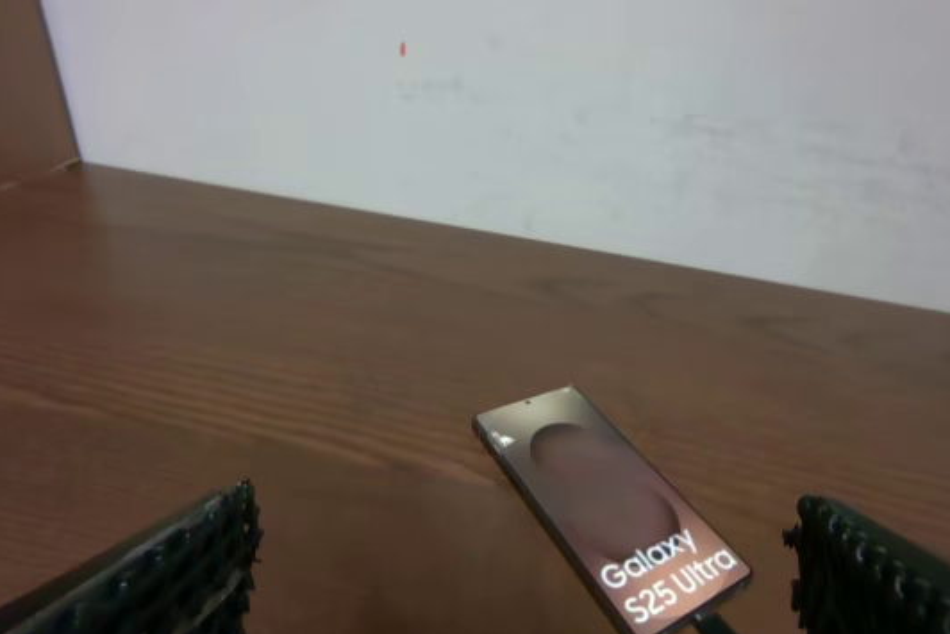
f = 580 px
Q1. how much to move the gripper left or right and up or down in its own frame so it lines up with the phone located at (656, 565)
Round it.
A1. The alignment correction needed for the phone located at (656, 565) in the gripper's own frame is 2 inches to the right and 6 inches down.

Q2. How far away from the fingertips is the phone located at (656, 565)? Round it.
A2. Measured at the fingertips, my distance to the phone located at (656, 565) is 8 inches.

